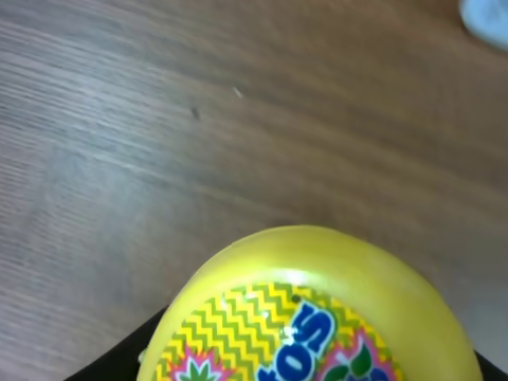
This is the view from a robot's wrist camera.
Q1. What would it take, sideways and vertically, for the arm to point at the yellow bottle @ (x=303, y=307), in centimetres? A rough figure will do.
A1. Move 0 centimeters to the right and 3 centimeters up.

